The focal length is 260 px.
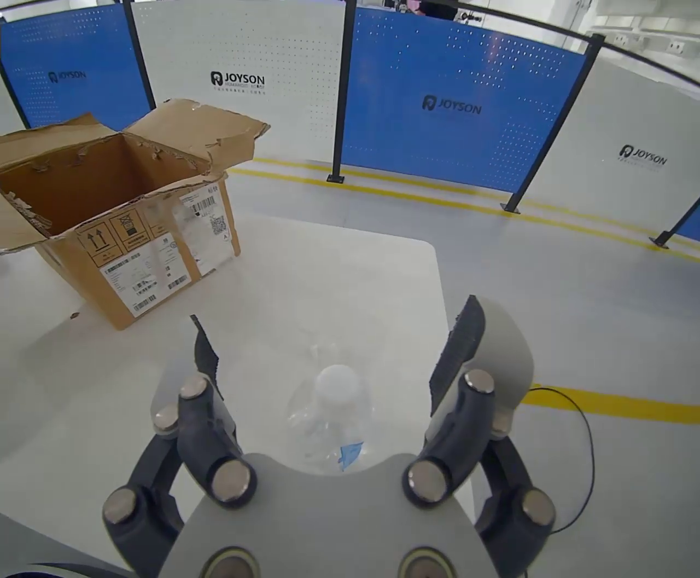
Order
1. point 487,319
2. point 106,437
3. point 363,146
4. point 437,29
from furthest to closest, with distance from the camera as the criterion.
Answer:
1. point 363,146
2. point 437,29
3. point 106,437
4. point 487,319

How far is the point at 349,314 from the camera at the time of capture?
1.384 feet

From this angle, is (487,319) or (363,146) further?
(363,146)

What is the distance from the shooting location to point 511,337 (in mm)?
79

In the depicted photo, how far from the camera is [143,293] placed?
0.36 m

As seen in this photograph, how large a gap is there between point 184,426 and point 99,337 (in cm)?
40.4

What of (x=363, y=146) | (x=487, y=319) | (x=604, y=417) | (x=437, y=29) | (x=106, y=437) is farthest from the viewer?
(x=363, y=146)

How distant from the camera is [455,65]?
146.5 centimetres

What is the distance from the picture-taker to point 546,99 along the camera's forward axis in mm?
1497

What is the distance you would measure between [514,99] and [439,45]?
57.3 cm

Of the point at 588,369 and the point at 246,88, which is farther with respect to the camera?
the point at 246,88

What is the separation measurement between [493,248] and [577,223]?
0.97m

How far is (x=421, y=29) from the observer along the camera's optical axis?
4.521 feet

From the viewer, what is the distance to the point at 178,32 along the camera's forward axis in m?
1.52

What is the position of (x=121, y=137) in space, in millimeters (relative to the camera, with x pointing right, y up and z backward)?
(-431, 301, -484)

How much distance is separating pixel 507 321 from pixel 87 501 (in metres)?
0.39

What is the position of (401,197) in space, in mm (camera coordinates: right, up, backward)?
(459, 697, -1982)

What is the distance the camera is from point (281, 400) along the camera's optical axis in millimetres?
323

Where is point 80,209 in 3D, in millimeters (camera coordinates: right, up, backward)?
(-505, 159, -480)

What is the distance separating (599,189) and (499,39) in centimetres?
135.4

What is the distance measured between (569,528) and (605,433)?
442 mm

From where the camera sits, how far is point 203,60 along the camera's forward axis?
5.344 feet

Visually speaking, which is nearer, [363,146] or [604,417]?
[604,417]
